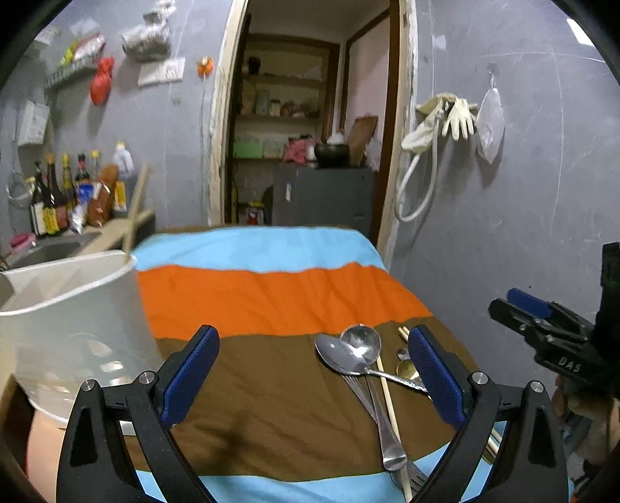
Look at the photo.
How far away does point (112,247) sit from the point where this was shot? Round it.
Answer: 41 centimetres
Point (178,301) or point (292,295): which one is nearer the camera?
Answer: point (178,301)
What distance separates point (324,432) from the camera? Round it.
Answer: 14 centimetres
